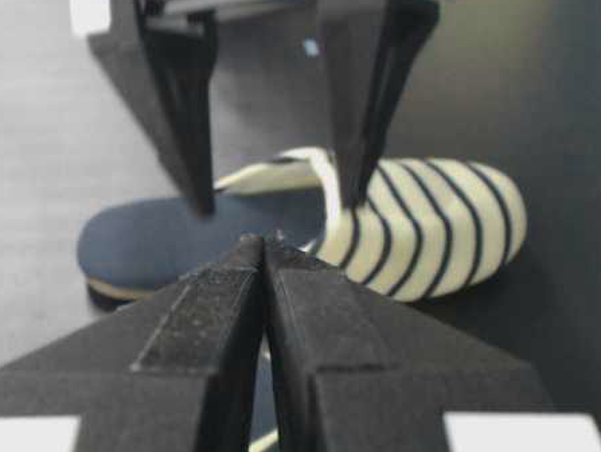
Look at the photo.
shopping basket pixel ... No shopping basket in view
the slipper at column 424, row 226 camera distance ... 48 centimeters
